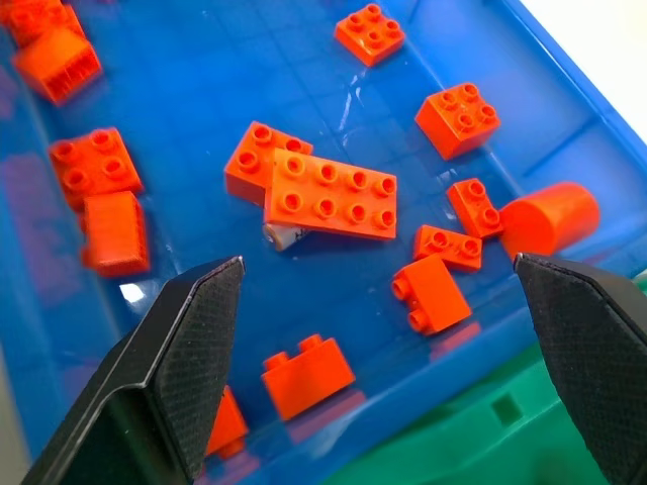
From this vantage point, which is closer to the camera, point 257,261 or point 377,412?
point 377,412

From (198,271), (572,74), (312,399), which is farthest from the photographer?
(572,74)

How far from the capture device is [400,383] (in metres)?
0.111

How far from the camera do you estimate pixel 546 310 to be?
0.294ft

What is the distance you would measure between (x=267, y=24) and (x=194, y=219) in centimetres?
14.0

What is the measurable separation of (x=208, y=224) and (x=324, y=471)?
0.117m

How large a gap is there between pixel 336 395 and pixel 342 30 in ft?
0.674

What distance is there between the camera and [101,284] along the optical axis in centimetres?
16.1

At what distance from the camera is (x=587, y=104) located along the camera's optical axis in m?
0.186

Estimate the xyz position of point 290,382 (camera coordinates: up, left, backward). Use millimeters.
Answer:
(-52, 10, -147)

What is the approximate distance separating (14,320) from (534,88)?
0.775ft

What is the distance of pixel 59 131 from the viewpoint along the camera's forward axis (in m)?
0.185

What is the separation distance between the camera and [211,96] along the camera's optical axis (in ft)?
0.695

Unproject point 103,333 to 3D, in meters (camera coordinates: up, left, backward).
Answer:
(-0.035, 0.080, -0.148)

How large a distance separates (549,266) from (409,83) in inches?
7.26

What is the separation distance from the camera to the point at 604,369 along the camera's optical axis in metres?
0.070

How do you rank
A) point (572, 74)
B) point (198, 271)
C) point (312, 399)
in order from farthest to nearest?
point (572, 74) → point (312, 399) → point (198, 271)

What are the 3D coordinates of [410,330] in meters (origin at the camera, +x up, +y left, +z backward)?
(-0.040, -0.042, -0.179)

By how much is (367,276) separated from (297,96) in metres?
0.110

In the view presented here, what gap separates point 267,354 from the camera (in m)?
0.162

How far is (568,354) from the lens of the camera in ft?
0.265

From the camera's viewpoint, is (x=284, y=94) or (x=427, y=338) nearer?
(x=427, y=338)
